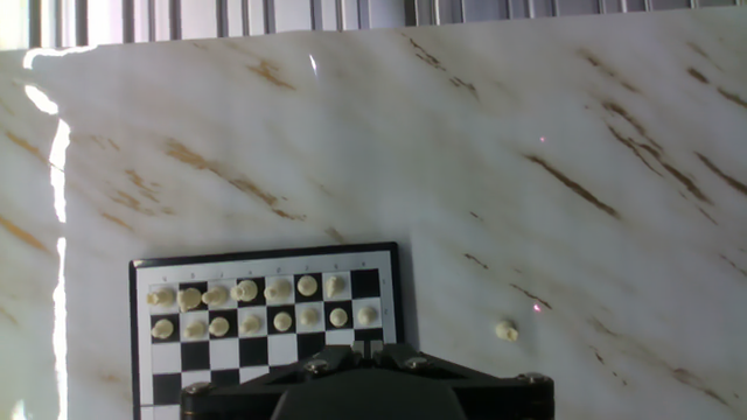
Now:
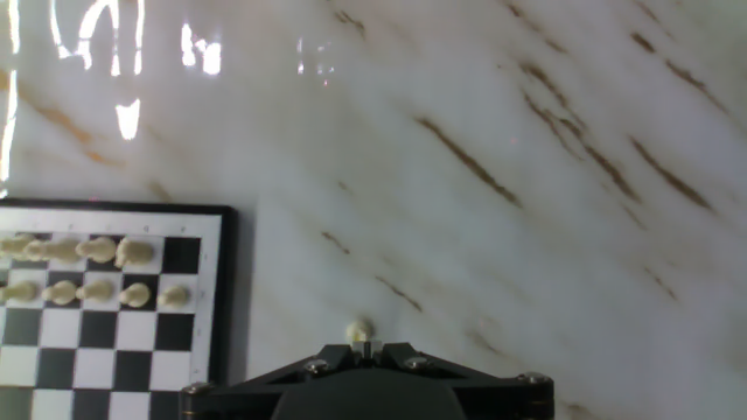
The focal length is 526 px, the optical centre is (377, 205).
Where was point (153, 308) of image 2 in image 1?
[351, 326]
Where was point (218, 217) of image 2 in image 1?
[388, 251]
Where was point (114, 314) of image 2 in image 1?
[323, 334]
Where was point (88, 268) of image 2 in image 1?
[296, 301]
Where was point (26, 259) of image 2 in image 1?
[246, 299]
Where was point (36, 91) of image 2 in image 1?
[229, 168]
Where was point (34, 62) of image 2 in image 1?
[224, 145]
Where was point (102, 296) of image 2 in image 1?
[311, 321]
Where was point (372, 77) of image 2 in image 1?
[488, 127]
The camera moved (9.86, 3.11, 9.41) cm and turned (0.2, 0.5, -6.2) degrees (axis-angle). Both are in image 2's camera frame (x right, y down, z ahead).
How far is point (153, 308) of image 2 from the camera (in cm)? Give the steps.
In image 1: (351, 326)
Lens distortion: small
Without the rotation = (351, 326) rotated by (-0.2, -0.5, 6.2) degrees = (333, 324)
Parallax in x = 333 − 153 = 180 px
Pixels from centre = 333 − 377 = -44 px
Depth = (focal length × move right − pixels from centre × move ahead) ÷ parallax = (526 × 9.86 − (-44) × 9.41) ÷ 180 = (5186.36 − (-414.04)) ÷ 180 = 5600.4 ÷ 180 = 31.1 cm
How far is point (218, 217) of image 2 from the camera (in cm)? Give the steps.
In image 1: (388, 251)
Lens distortion: small
Without the rotation = (388, 251) rotated by (-0.2, -0.5, 6.2) degrees = (378, 254)
Parallax in x = 378 − 218 = 160 px
Pixels from centre = 378 − 377 = 1 px
Depth = (focal length × move right − pixels from centre × move ahead) ÷ parallax = (526 × 9.86 − 1 × 9.41) ÷ 160 = (5186.36 − 9.41) ÷ 160 = 5176.95 ÷ 160 = 32.4 cm
